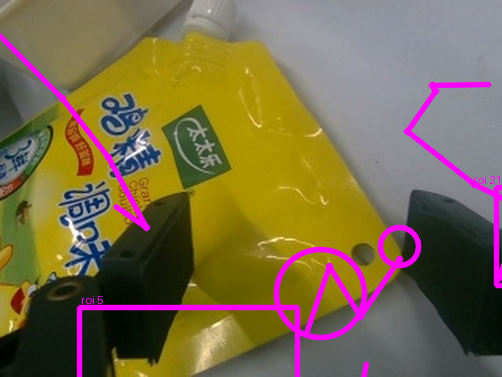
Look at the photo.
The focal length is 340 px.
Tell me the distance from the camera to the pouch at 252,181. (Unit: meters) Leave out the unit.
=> 0.12
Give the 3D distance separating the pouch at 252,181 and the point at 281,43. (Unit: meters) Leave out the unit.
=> 0.07
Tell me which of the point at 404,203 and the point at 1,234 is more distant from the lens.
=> point at 1,234
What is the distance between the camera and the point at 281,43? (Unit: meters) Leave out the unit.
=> 0.16
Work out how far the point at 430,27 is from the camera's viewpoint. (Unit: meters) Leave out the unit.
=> 0.13
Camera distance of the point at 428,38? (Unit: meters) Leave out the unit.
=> 0.13
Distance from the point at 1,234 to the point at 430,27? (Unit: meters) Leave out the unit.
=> 0.19
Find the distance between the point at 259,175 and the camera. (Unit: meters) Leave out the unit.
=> 0.12
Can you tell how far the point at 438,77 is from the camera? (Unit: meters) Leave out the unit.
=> 0.12
